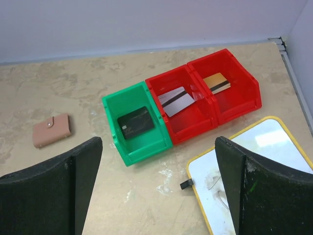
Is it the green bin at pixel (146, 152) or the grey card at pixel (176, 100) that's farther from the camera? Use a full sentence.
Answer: Depth comparison of the green bin at pixel (146, 152) and the grey card at pixel (176, 100): the farther is the grey card.
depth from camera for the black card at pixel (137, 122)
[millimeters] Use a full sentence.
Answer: From the viewpoint of this photo, the black card at pixel (137, 122) is 523 millimeters away.
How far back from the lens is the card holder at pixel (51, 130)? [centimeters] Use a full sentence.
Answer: In this image, the depth of the card holder at pixel (51, 130) is roughly 53.3 centimeters.
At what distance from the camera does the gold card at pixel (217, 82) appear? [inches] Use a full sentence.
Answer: The gold card at pixel (217, 82) has a depth from the camera of 21.8 inches.
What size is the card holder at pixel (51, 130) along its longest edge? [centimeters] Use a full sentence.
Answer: The longest side of the card holder at pixel (51, 130) is approximately 11.1 centimeters.
